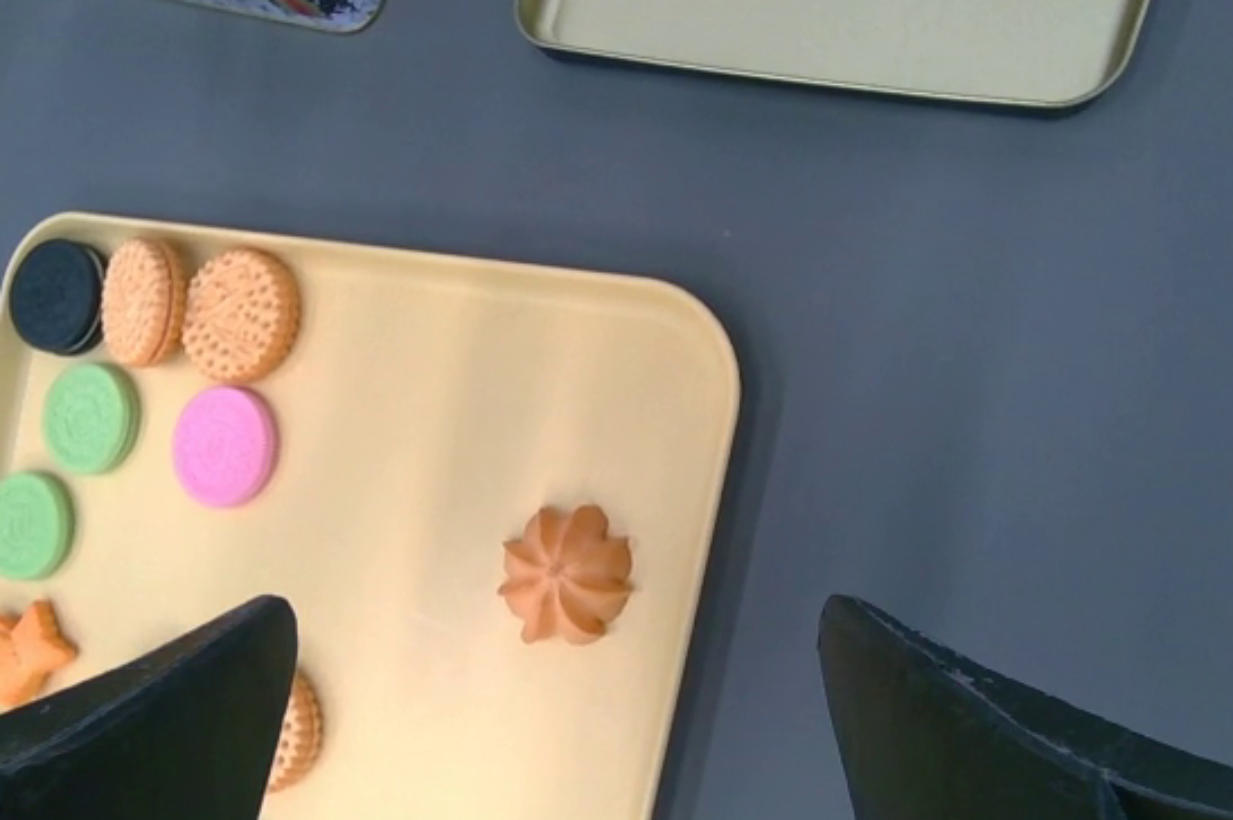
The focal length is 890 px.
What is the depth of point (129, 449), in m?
0.341
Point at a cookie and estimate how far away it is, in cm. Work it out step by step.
Position in the image: (242, 314)
Edges: (242, 246), (242, 384)
Span in the image = 384 − 246 = 138 px
Physical span ≈ 4.9 cm
Depth = focal length × physical span / span in the image = 890 × 4.9 / 138 = 31.6 cm
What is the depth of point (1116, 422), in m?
0.224
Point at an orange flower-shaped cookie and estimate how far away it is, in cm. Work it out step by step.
Position in the image: (566, 575)
Edges: (565, 510), (565, 640)
Span in the image = 640 − 510 = 130 px
Physical span ≈ 4.0 cm
Depth = focal length × physical span / span in the image = 890 × 4.0 / 130 = 27.4 cm
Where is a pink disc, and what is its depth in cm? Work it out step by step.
Position in the image: (226, 444)
Edges: (225, 386), (225, 507)
Span in the image = 507 − 386 = 121 px
Physical span ≈ 4.4 cm
Depth = focal length × physical span / span in the image = 890 × 4.4 / 121 = 32.4 cm
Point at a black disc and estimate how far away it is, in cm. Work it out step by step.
Position in the image: (59, 293)
Edges: (51, 352), (58, 239)
Span in the image = √((58 − 51)² + (352 − 239)²) = 113 px
Physical span ≈ 4.5 cm
Depth = focal length × physical span / span in the image = 890 × 4.5 / 113 = 35.4 cm
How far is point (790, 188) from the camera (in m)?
0.257
